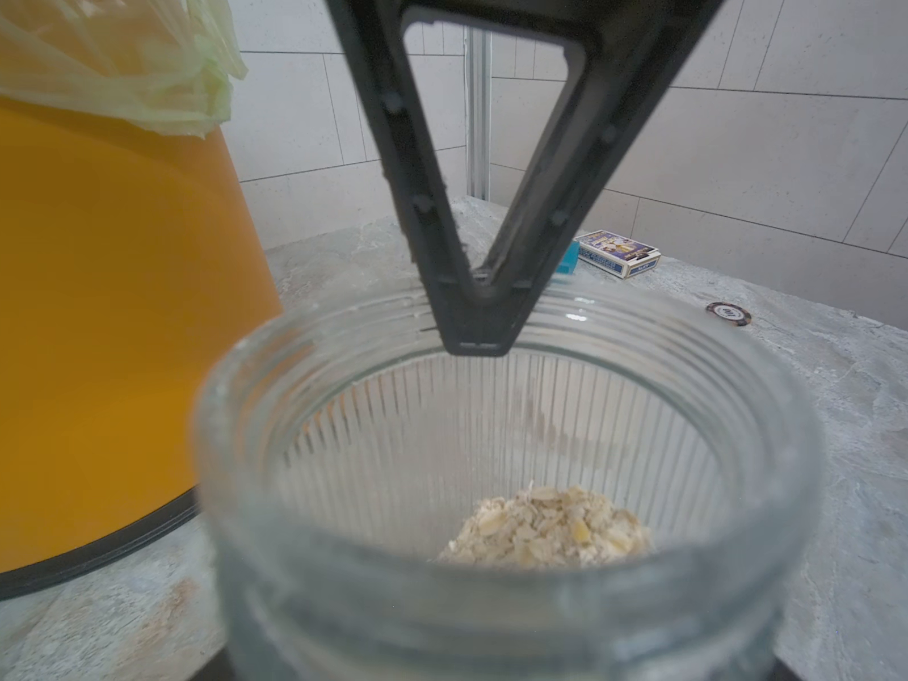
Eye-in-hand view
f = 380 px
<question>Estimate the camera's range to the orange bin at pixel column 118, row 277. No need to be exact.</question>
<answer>Somewhere near 0.15 metres.</answer>
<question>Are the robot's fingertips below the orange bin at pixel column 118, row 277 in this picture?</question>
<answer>Yes.</answer>
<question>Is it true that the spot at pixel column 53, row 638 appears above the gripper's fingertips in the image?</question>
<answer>No.</answer>
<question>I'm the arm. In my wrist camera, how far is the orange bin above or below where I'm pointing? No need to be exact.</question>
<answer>I'd say 0.05 metres up.</answer>
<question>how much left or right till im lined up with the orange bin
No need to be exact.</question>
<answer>It's 0.15 metres left.</answer>
